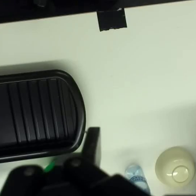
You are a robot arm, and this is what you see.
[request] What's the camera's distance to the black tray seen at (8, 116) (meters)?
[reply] 0.501
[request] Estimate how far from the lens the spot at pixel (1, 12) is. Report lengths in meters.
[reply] 0.480
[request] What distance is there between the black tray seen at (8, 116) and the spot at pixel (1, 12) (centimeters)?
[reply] 18.4
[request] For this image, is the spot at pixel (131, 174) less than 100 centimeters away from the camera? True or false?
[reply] true
